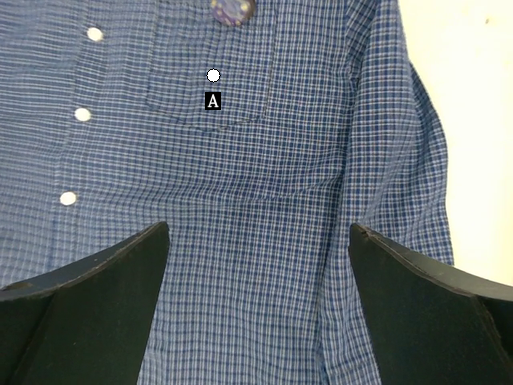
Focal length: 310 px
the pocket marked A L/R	left
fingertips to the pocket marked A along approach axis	8 inches
